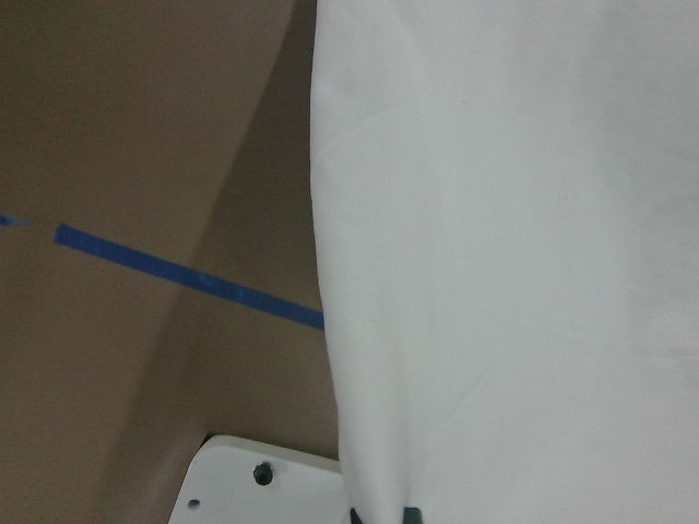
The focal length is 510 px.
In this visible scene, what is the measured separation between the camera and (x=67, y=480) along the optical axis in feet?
0.918

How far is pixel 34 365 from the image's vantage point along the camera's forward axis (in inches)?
10.50

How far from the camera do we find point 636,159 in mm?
298

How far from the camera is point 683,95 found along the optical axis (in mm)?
296

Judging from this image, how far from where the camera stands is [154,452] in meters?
0.285

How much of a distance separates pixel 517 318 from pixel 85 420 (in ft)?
0.804

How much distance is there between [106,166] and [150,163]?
21mm

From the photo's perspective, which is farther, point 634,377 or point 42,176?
point 634,377

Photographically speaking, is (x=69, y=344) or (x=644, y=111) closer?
(x=69, y=344)

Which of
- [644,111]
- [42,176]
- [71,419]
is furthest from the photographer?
[644,111]

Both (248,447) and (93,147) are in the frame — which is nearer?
(93,147)

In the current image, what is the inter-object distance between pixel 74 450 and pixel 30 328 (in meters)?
0.072

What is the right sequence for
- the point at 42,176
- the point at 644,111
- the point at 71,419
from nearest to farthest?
the point at 42,176 → the point at 71,419 → the point at 644,111

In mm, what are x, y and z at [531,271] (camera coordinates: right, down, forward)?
(103, 4, 289)

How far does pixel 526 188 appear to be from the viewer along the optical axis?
28.5 centimetres

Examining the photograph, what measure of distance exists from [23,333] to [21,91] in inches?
4.79

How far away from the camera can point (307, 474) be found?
0.289 m

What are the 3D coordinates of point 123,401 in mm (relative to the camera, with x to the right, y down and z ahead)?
(-124, 74, 278)

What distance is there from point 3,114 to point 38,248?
0.067 m

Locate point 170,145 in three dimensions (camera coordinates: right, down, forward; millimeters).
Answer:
(-92, -61, 260)

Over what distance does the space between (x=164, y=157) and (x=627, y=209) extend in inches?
10.35

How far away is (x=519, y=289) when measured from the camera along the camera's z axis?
28.8 centimetres

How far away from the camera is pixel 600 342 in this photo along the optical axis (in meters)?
0.297
